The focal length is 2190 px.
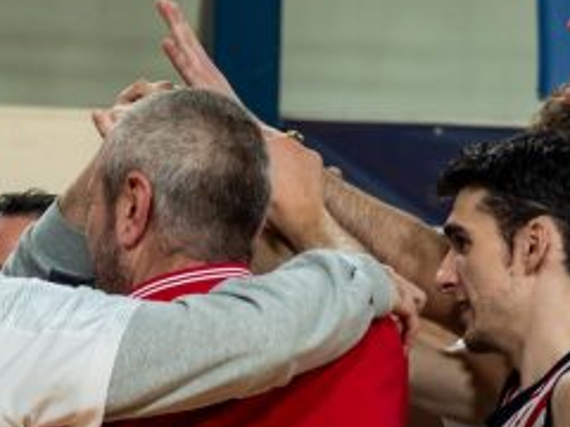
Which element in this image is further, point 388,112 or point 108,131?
point 388,112

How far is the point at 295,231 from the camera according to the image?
3531mm

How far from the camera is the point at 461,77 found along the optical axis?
35.5ft

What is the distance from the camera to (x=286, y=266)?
2.93 meters

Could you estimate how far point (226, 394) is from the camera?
9.06 ft

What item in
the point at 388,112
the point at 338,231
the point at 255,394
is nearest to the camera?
the point at 255,394

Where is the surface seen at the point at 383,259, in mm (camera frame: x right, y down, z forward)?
(196, 92, 4343)

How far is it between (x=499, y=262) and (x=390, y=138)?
3704mm

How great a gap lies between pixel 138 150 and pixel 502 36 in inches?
315

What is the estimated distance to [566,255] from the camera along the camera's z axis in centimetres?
370

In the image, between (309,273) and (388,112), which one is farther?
(388,112)

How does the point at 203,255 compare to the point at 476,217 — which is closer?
the point at 203,255

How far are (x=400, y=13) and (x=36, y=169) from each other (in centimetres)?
377

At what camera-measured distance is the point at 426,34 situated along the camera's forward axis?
10.8 meters

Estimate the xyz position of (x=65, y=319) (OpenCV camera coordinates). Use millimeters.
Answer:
(-279, 135, 2798)

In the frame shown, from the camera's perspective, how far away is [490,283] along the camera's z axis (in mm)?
3706

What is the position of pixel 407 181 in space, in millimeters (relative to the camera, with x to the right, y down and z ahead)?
(412, -108, 7370)

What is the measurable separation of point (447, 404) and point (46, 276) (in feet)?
2.72

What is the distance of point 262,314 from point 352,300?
0.15 meters

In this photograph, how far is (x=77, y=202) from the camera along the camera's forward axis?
366 centimetres

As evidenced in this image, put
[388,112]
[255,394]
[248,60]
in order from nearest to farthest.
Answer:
1. [255,394]
2. [248,60]
3. [388,112]

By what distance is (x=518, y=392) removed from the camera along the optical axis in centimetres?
366

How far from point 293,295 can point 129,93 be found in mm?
912
